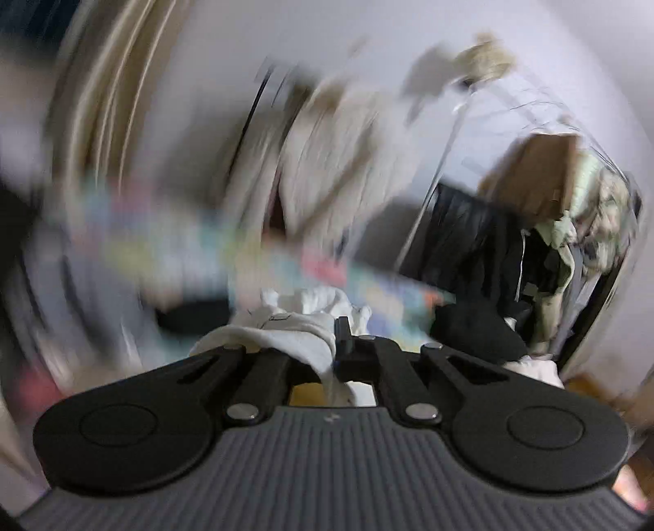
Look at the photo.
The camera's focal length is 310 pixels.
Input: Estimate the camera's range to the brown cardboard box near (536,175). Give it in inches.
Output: 46.7 in
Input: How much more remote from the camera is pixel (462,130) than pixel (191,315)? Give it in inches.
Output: 37.3 in
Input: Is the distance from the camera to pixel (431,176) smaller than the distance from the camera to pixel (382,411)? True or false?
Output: false
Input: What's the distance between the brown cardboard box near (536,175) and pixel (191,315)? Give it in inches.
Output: 58.7 in
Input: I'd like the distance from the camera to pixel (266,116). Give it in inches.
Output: 39.3 in
